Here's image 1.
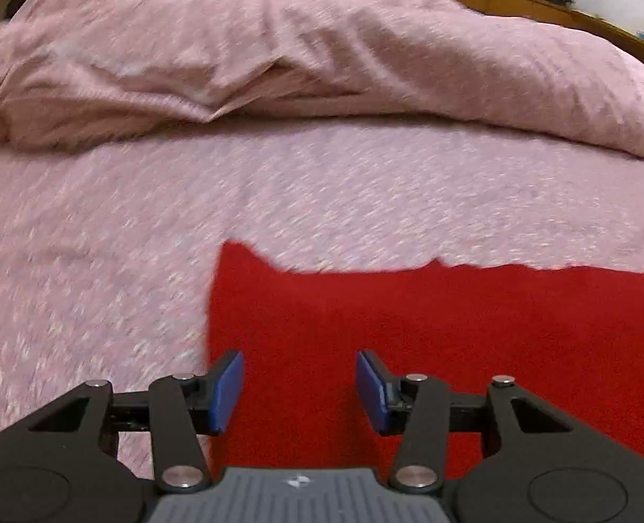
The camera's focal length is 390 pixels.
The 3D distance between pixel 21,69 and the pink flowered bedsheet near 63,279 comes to 34.9 cm.
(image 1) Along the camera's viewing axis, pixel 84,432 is 6.4 cm out.
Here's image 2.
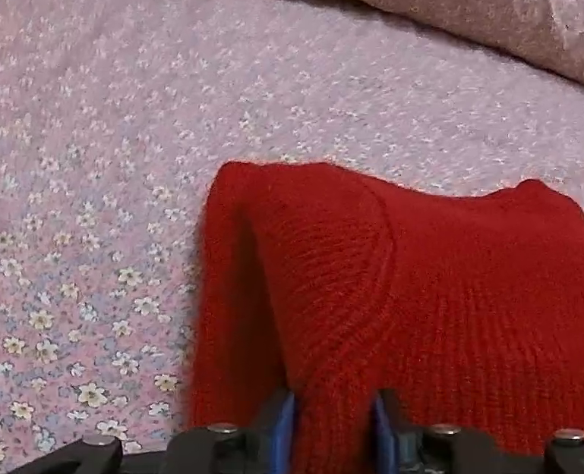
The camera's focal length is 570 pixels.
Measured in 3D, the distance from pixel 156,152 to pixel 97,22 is 20.6 cm.
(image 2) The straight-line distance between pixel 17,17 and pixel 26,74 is 10.9 cm.
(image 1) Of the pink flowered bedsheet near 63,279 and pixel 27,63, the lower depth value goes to the pink flowered bedsheet near 63,279.
